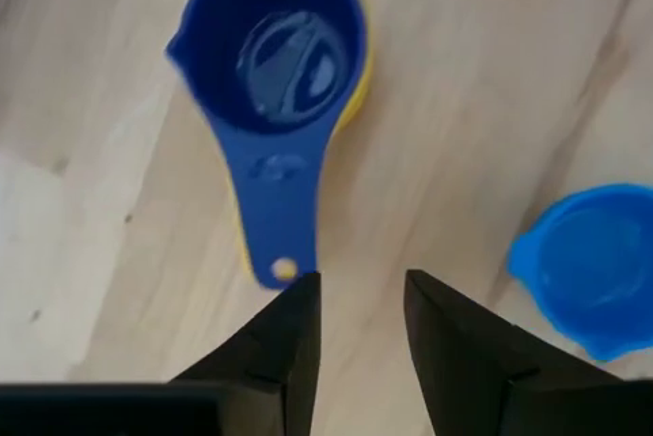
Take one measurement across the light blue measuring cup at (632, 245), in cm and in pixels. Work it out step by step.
Real size ≈ 6.4 cm
Edge pixels: (621, 184), (650, 346)
Apparent size = √((650 - 621)² + (346 - 184)²) = 165 px
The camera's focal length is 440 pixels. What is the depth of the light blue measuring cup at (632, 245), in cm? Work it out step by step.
Distance from the camera = focal length × real size / apparent size = 440 × 6.4 / 165 = 17.1 cm
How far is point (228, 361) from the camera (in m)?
0.063
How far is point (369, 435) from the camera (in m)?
0.223
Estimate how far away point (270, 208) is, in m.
0.177
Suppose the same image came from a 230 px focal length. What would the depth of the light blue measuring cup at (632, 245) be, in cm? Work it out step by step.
Distance from the camera = focal length × real size / apparent size = 230 × 6.4 / 165 = 8.9 cm
